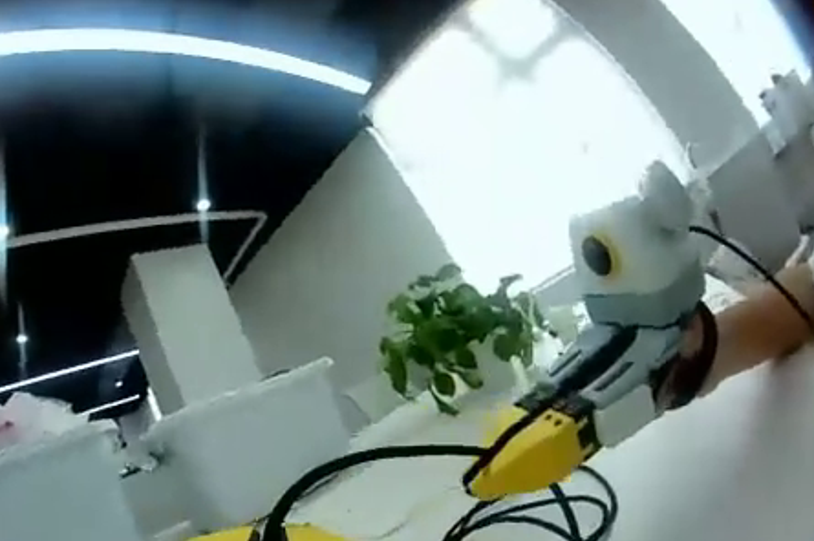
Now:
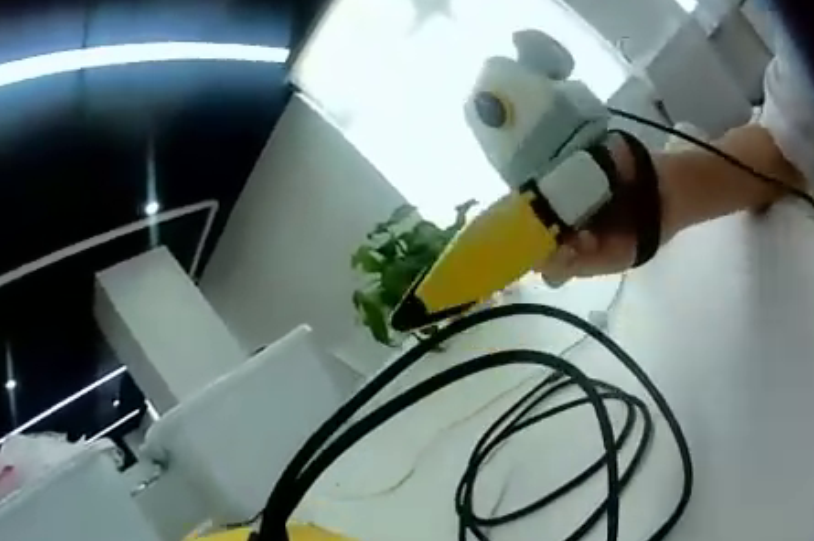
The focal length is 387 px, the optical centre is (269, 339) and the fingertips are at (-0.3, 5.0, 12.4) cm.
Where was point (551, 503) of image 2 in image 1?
out of view
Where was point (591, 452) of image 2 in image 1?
out of view
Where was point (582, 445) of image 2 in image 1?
[545, 536]
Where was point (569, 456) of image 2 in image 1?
out of view
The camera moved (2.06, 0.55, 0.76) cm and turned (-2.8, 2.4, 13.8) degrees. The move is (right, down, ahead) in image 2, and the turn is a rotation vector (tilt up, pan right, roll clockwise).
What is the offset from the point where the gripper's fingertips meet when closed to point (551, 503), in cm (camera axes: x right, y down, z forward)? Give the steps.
Same point in image 1: out of view, so can't triangulate
Depth ≈ 16.7 cm
Right of the camera ≈ 16.6 cm
Down from the camera ≈ 9.6 cm
From the fingertips = (right, down, depth) − fingertips = (16.6, 9.6, 16.7) − (-0.3, 5.0, 12.4) = (16.9, 4.6, 4.3) cm
Would the fingertips close on that exact spot? no
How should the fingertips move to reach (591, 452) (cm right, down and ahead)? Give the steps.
Same point in image 1: out of view, so can't triangulate
Depth ≈ 16.9 cm
Right of the camera ≈ 19.9 cm
Down from the camera ≈ 7.0 cm
From the fingertips = (right, down, depth) − fingertips = (19.9, 7.0, 16.9) − (-0.3, 5.0, 12.4) = (20.2, 2.0, 4.5) cm
Would the fingertips close on that exact spot? no
